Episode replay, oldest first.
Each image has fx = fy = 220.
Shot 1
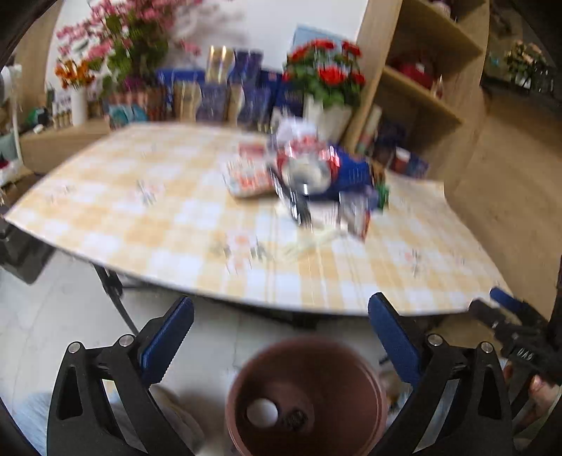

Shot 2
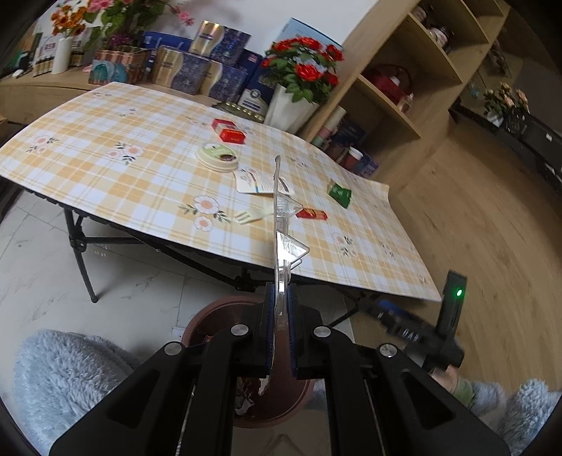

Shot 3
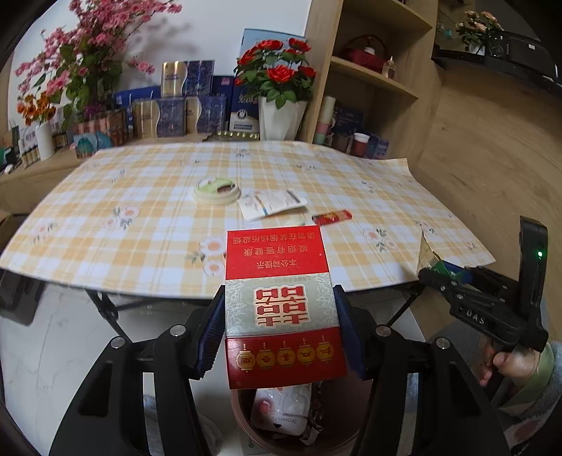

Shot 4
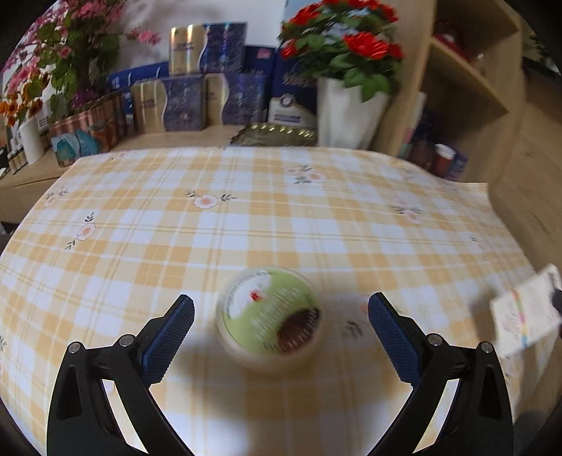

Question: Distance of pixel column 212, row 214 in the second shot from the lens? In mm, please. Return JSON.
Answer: {"estimate_mm": 292}

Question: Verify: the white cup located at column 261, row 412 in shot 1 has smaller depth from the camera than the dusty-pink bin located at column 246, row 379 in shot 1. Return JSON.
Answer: {"estimate": false}

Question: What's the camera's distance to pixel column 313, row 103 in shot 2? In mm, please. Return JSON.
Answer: {"estimate_mm": 649}

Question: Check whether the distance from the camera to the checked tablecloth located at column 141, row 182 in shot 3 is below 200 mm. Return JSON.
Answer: {"estimate": false}

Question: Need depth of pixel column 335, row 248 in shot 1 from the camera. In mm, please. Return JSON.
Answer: {"estimate_mm": 282}

